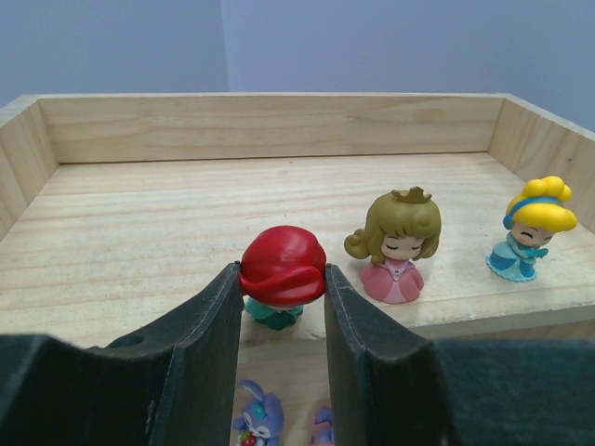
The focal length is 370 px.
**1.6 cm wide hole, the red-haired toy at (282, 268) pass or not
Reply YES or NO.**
NO

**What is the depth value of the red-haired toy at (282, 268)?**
13.1 cm

